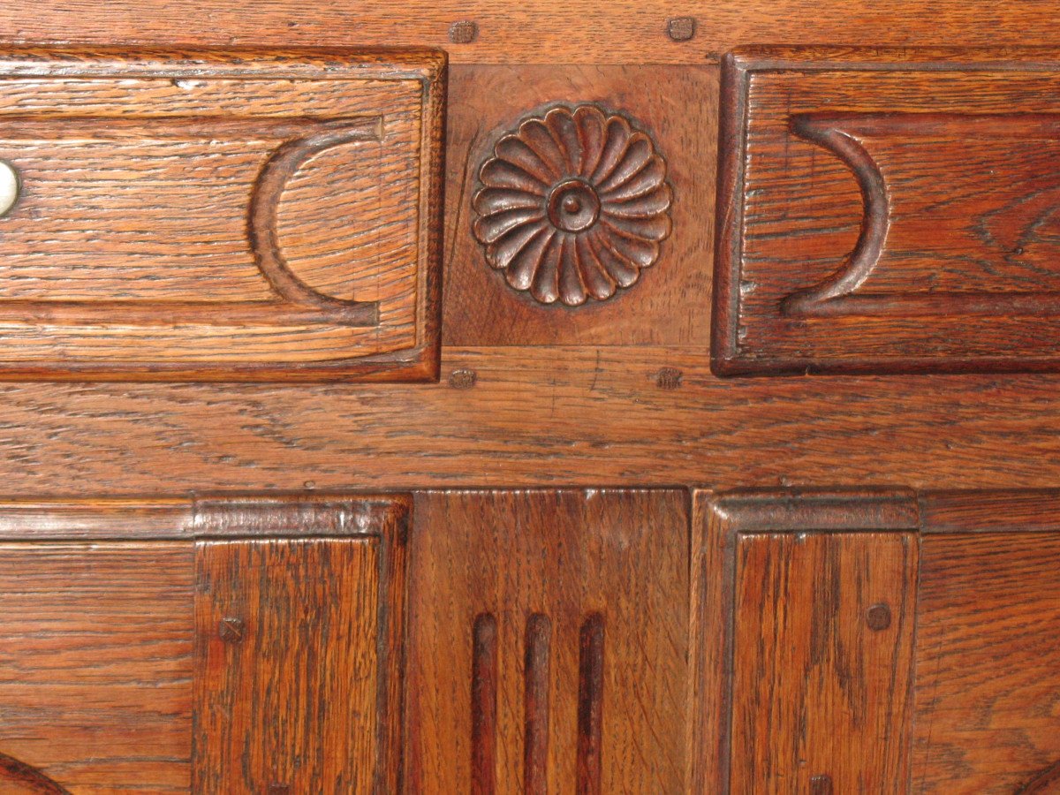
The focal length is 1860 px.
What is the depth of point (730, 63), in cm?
74.3
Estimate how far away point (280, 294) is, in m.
0.736
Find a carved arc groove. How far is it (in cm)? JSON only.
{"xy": [869, 217], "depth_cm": 75.0}
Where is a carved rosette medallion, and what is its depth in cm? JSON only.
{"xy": [572, 205], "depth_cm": 74.8}
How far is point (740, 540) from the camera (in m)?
0.775
